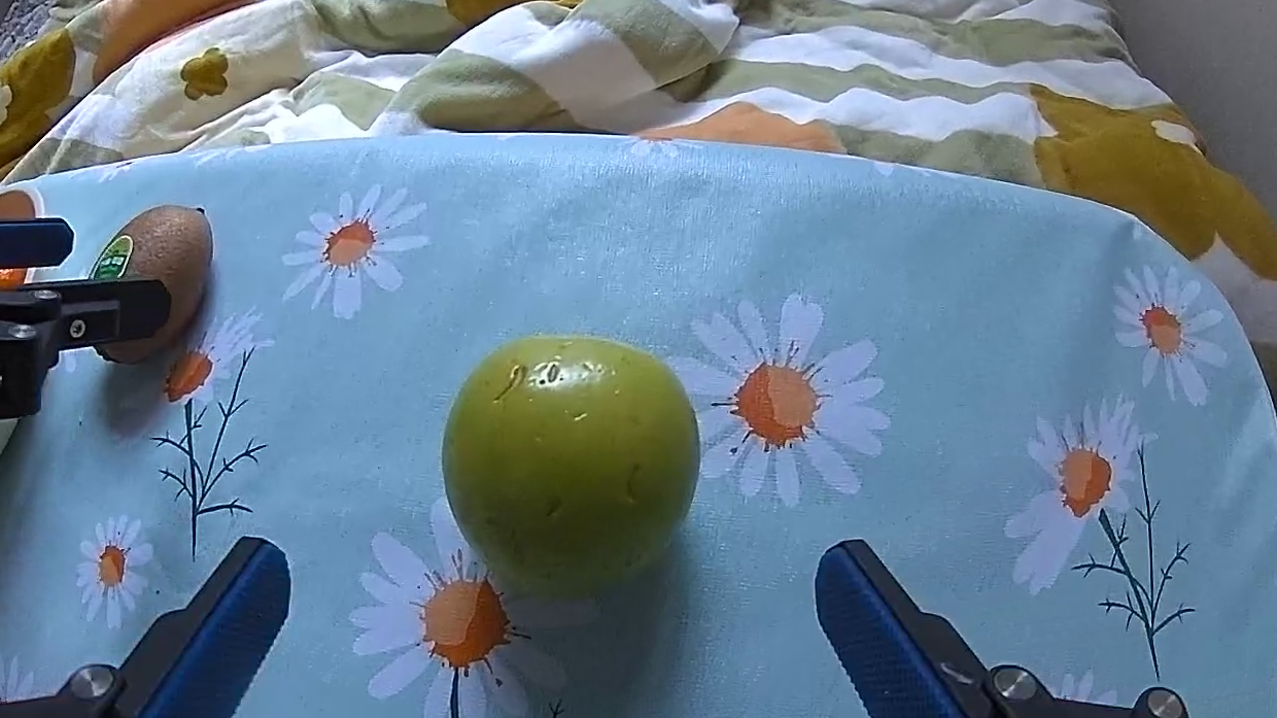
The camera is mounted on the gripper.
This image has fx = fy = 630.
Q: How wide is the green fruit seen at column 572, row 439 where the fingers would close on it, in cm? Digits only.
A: 5.1
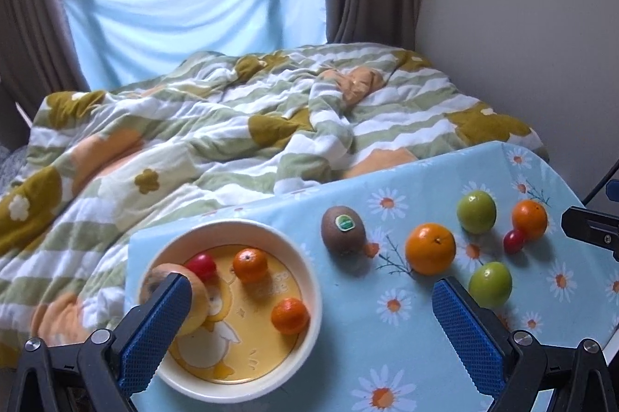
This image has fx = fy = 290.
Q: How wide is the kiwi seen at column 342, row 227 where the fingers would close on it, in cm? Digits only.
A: 4.9
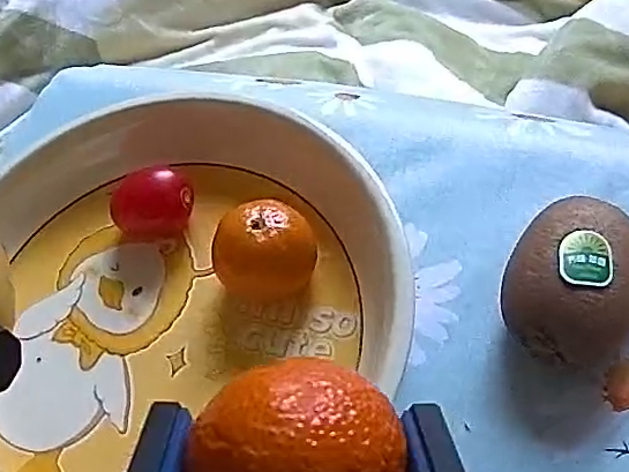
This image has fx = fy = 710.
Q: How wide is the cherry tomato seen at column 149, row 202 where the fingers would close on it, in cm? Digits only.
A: 3.4
